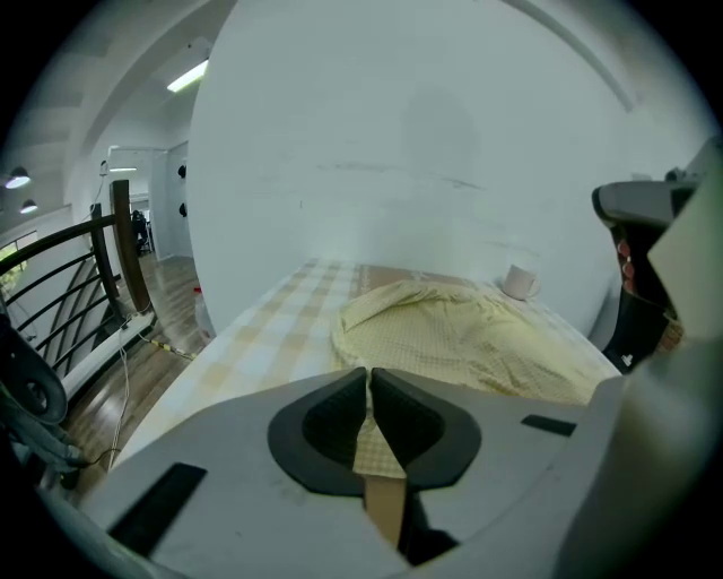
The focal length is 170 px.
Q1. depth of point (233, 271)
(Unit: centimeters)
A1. Roughly 56.6 cm.

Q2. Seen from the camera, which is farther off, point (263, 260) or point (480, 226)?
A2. Point (263, 260).

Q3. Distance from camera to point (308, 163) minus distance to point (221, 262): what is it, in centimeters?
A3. Roughly -14.4 cm.

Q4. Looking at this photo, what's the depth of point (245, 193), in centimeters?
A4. Roughly 44.6 cm.

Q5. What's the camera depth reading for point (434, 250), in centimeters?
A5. Roughly 49.4 cm.

